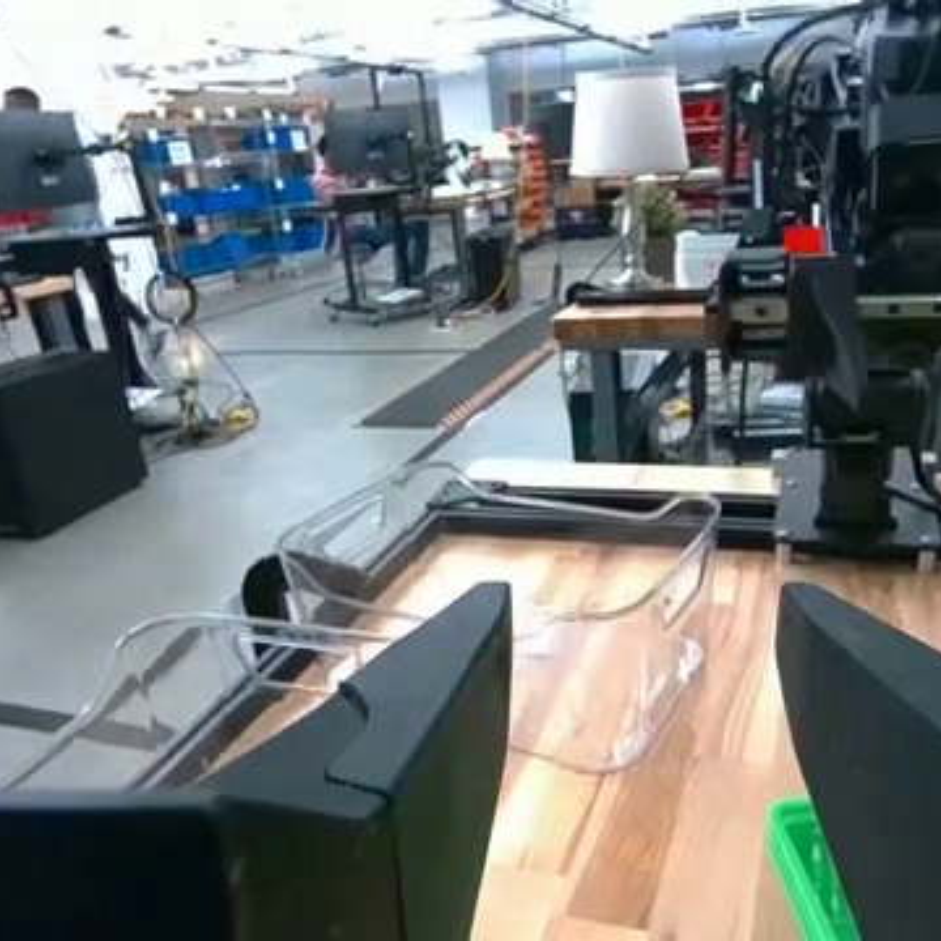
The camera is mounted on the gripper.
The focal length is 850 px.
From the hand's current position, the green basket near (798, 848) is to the right.
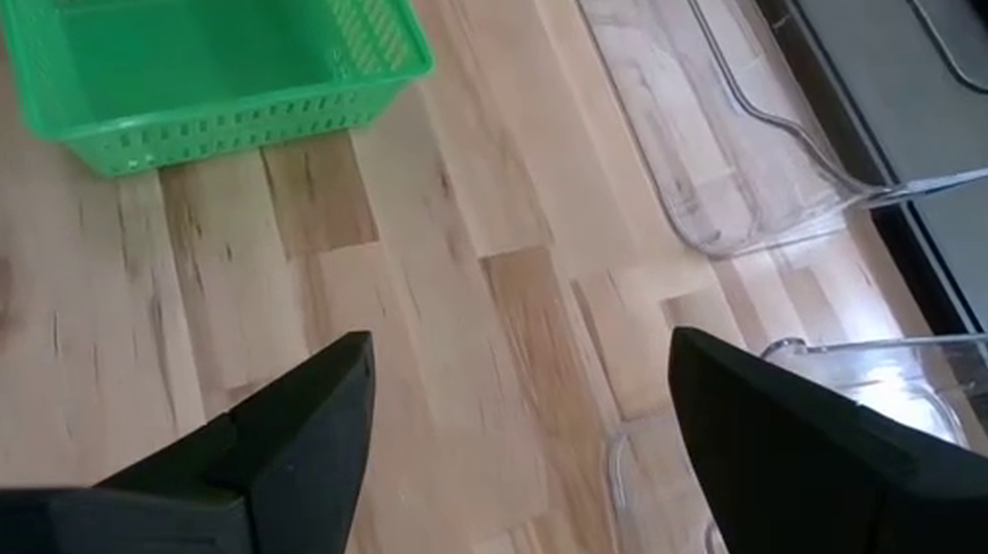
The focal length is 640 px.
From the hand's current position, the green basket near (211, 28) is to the left.
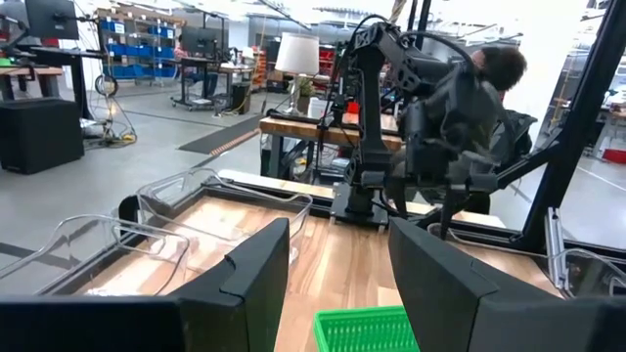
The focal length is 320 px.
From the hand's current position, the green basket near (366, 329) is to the right.
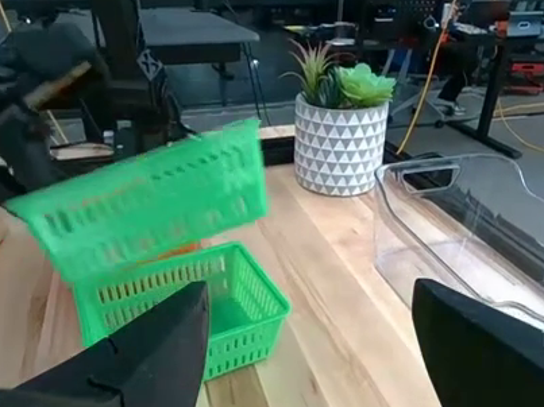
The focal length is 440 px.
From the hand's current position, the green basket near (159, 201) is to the left.
